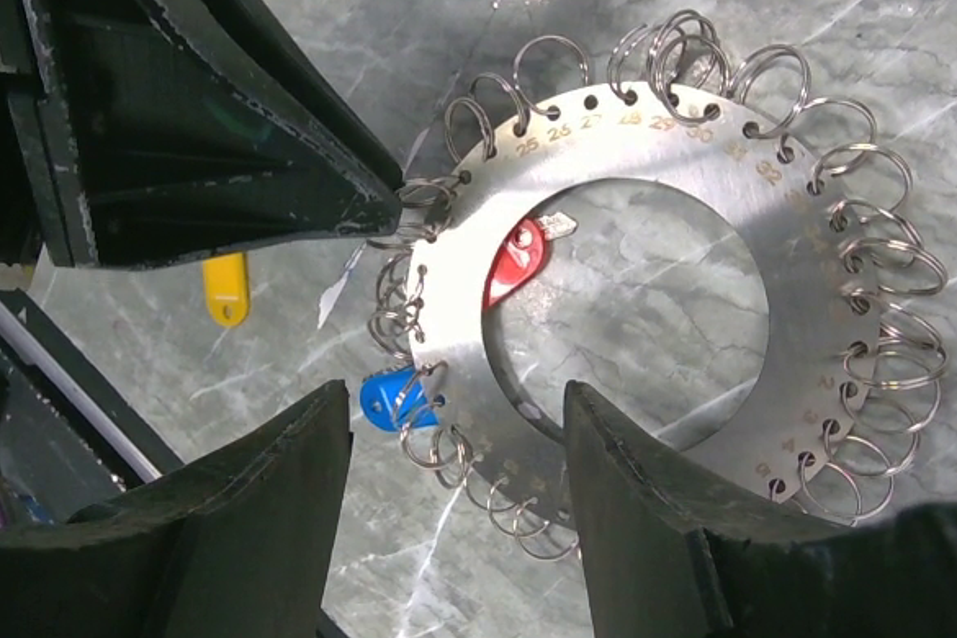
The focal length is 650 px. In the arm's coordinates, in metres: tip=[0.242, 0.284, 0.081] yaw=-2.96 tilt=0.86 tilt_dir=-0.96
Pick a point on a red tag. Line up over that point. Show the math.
Red tag: pixel (524, 252)
Going straight down, the gripper lands at: (555, 349)
Gap right in the picture ~ -0.008 m
Gap up in the picture ~ 0.032 m
Picture right, in the arm's axes = (cos(yaw), sin(yaw)) = (cos(-2.96), sin(-2.96)) = (-0.984, -0.181)
Picture up, in the arm's axes = (-sin(yaw), cos(yaw)) = (0.181, -0.984)
Move = gap right * picture right + gap up * picture up = -0.008 * (-0.984, -0.181) + 0.032 * (0.181, -0.984) = (0.014, -0.030) m
Target = tip + move = (0.242, 0.284) + (0.014, -0.030) = (0.256, 0.254) m
Length of the move = sqrt(0.014**2 + (-0.030)**2) = 0.033 m
Lined up already (within 0.02 m)? 0.033 >= 0.02, so no
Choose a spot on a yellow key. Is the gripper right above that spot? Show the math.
Yellow key: pixel (226, 285)
Going straight down, the gripper lands at: (555, 349)
Gap right in the picture ~ -0.140 m
Gap up in the picture ~ 0.019 m
Picture right, in the arm's axes = (cos(yaw), sin(yaw)) = (cos(-2.96), sin(-2.96)) = (-0.984, -0.181)
Picture up, in the arm's axes = (-sin(yaw), cos(yaw)) = (0.181, -0.984)
Move = gap right * picture right + gap up * picture up = -0.140 * (-0.984, -0.181) + 0.019 * (0.181, -0.984) = (0.141, 0.007) m
Target = tip + move = (0.242, 0.284) + (0.141, 0.007) = (0.383, 0.291) m
Length of the move = sqrt(0.141**2 + 0.007**2) = 0.141 m
Lined up (within 0.02 m)? 0.141 >= 0.02, so no
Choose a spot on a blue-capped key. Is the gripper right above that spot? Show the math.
Blue-capped key: pixel (378, 391)
Going straight down, the gripper lands at: (555, 349)
Gap right in the picture ~ -0.065 m
Gap up in the picture ~ -0.018 m
Picture right, in the arm's axes = (cos(yaw), sin(yaw)) = (cos(-2.96), sin(-2.96)) = (-0.984, -0.181)
Picture up, in the arm's axes = (-sin(yaw), cos(yaw)) = (0.181, -0.984)
Move = gap right * picture right + gap up * picture up = -0.065 * (-0.984, -0.181) + (-0.018) * (0.181, -0.984) = (0.061, 0.029) m
Target = tip + move = (0.242, 0.284) + (0.061, 0.029) = (0.303, 0.313) m
Length of the move = sqrt(0.061**2 + 0.029**2) = 0.068 m
Lined up (within 0.02 m)? 0.068 >= 0.02, so no
